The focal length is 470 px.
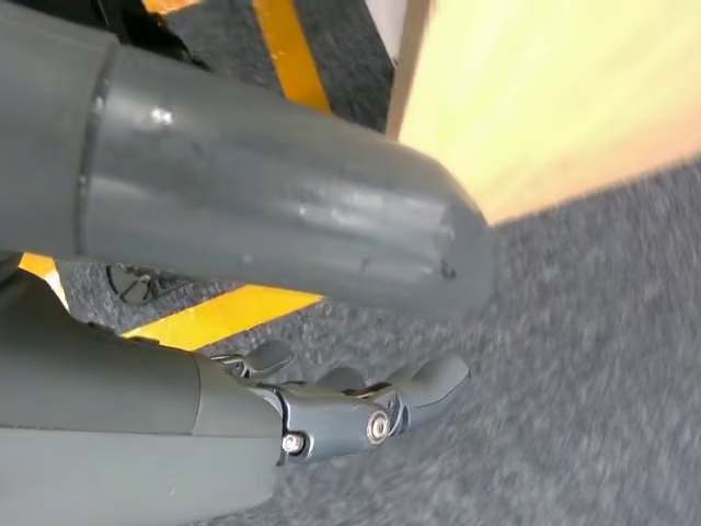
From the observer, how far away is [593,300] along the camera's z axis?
0.71 meters

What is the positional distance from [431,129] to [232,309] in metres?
0.52

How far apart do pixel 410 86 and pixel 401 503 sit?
0.62 meters

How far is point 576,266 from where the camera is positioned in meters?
0.71

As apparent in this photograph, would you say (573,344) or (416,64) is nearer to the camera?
(416,64)

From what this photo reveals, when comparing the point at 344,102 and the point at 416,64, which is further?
the point at 344,102

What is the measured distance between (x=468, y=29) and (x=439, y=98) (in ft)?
0.17

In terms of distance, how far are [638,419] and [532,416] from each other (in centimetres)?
15.1

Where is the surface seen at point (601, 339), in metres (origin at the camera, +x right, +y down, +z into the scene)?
(0.370, 0.112, 0.698)

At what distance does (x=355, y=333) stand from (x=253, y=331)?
0.15 m

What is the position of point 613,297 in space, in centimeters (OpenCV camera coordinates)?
(39.2, 5.2, 70.8)

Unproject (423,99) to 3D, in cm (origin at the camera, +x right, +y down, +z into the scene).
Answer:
(3.4, -7.6, 22.1)

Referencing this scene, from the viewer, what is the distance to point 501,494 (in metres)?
0.66

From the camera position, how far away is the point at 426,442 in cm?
67.4

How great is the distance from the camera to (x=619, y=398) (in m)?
0.68

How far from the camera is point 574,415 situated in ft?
2.23

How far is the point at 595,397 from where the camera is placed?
26.95 inches

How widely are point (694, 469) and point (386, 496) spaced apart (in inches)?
17.25

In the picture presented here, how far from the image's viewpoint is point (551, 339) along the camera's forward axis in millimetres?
698

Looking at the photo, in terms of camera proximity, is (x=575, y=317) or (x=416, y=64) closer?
(x=416, y=64)

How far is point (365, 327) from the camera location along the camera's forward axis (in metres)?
0.70
